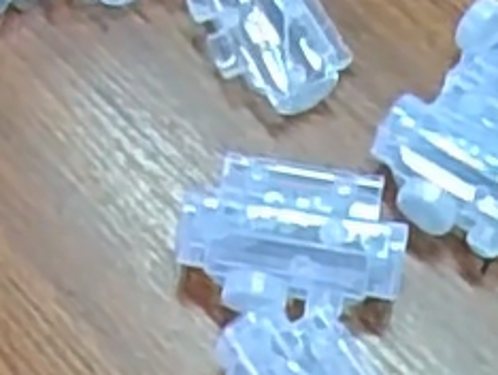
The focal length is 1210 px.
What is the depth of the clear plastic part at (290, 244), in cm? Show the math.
Edges: (177, 215), (405, 253)
Actual size ≈ 7.1 cm
Size in pixels = sqrt((405 - 177)^2 + (253 - 215)^2) = 231 px
Distance from the camera = focal length * actual size / size in pixels = 1210 * 7.1 / 231 = 37.2 cm
